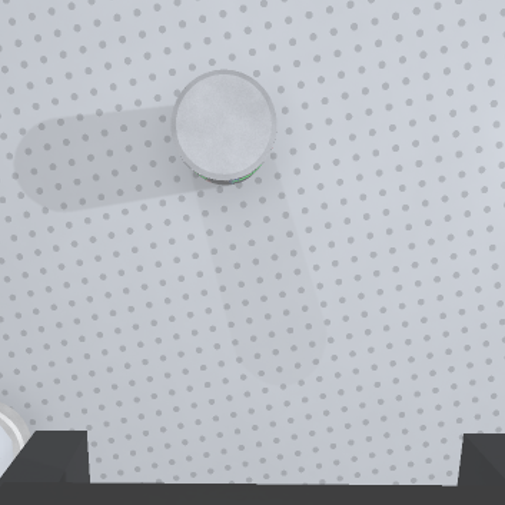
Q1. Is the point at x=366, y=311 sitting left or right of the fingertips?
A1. right

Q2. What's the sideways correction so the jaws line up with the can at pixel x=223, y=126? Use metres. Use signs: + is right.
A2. -0.013

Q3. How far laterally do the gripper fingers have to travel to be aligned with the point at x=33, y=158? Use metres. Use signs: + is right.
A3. -0.186

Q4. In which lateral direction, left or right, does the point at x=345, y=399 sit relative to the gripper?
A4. right

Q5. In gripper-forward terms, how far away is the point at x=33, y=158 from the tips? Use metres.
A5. 0.385

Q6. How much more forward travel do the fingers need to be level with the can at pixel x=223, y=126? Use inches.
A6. 10.8

